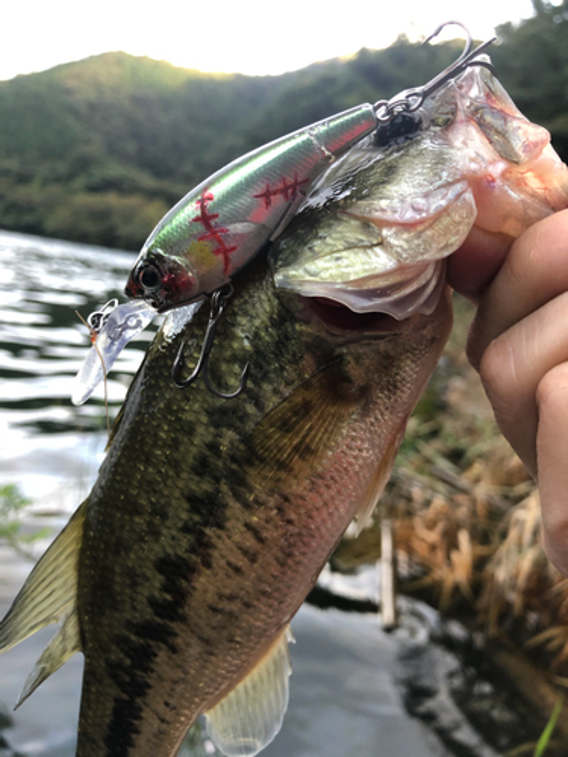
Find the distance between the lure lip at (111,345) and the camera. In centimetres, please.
13.3 cm
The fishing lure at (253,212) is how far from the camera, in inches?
5.1 in
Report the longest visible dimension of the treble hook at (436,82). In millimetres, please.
28 mm
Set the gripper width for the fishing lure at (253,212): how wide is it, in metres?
0.016 m
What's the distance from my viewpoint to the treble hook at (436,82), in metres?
0.134 m
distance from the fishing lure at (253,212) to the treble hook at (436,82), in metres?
0.045 m
